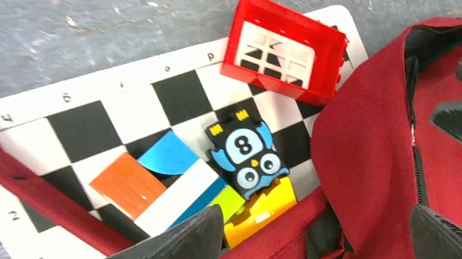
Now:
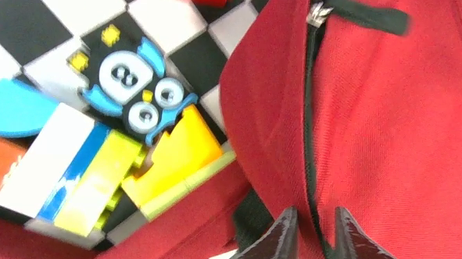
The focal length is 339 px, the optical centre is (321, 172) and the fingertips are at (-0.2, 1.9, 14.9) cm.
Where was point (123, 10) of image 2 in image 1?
[249, 98]
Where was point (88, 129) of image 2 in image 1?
[213, 180]
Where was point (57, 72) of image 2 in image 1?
[193, 134]
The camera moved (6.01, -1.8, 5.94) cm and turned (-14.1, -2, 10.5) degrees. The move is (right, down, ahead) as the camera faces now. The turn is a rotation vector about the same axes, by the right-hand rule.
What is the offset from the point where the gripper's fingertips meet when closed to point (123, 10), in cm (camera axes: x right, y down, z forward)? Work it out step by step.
In image 1: (249, 98)
Lens distortion: small
Without the rotation = (249, 98) rotated by (14.1, 2, -10.5) degrees = (235, 20)
Parallax in x = 235 - 123 = 112 px
Pixels from centre = 235 - 321 = -86 px
Depth = (focal length · move right - pixels from centre · move ahead) / parallax = (339 · 6.01 - (-86) · 5.94) / 112 = (2037.39 - (-510.84)) / 112 = 2548.23 / 112 = 22.8 cm
Right of the camera ≈ -13.5 cm
Down from the camera ≈ -11.1 cm
From the fingertips = (right, down, depth) - fingertips = (-13.5, -11.1, 22.8) - (-0.2, 1.9, 14.9) = (-13.3, -13.0, 7.9) cm
Is that point where the fingertips would close? no
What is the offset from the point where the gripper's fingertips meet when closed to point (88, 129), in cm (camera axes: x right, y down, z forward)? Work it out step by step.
In image 1: (213, 180)
Lens distortion: small
Without the rotation = (213, 180) rotated by (14.1, 2, -10.5) degrees = (220, 115)
Parallax in x = 220 - 88 = 132 px
Pixels from centre = 220 - 321 = -101 px
Depth = (focal length · move right - pixels from centre · move ahead) / parallax = (339 · 6.01 - (-101) · 5.94) / 132 = (2037.39 - (-599.94)) / 132 = 2637.33 / 132 = 20.0 cm
Right of the camera ≈ -13.9 cm
Down from the camera ≈ -2.6 cm
From the fingertips = (right, down, depth) - fingertips = (-13.9, -2.6, 20.0) - (-0.2, 1.9, 14.9) = (-13.7, -4.5, 5.1) cm
Is that point where the fingertips would close? no
